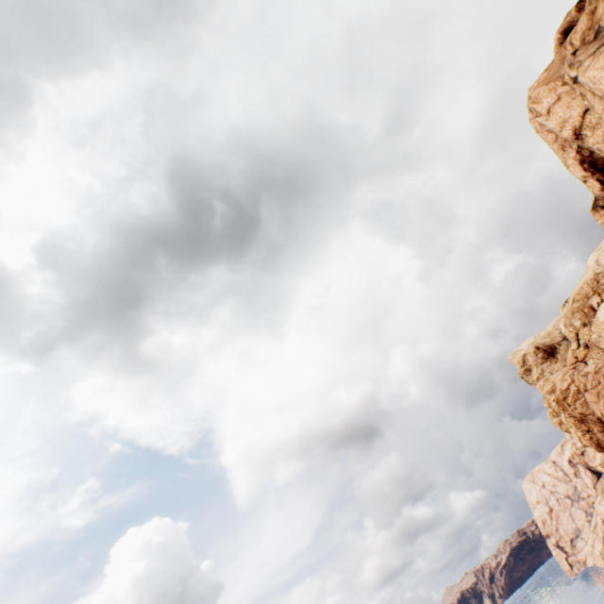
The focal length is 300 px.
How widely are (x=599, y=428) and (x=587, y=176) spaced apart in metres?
53.4

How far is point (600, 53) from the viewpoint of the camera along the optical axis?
10461 millimetres

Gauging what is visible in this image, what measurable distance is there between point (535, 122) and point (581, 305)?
177 ft

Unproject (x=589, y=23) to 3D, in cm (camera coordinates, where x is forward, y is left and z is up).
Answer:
(1345, -1280, 1242)

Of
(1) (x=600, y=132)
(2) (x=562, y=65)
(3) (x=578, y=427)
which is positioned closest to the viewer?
(1) (x=600, y=132)

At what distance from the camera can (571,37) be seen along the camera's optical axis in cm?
1414

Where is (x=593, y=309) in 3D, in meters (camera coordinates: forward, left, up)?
(52.34, -50.46, -1.23)

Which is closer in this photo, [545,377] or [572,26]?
[572,26]

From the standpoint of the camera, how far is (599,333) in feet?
160

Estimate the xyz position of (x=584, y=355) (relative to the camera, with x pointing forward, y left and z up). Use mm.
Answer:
(52312, -48961, -9236)

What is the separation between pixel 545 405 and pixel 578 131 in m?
61.9

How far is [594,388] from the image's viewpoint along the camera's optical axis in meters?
46.9

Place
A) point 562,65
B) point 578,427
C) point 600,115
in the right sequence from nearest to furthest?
point 600,115
point 562,65
point 578,427

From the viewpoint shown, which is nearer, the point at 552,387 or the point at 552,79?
the point at 552,79

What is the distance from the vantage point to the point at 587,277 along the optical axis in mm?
53125

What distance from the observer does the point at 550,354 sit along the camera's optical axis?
6078cm

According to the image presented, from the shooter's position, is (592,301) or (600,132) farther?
(592,301)

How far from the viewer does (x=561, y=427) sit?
55844mm

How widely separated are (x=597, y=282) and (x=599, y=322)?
23.6ft

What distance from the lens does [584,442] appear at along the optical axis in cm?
5072

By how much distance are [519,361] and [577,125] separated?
66.0 m

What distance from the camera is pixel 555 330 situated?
64.0 metres

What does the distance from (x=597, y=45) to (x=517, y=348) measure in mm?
75156
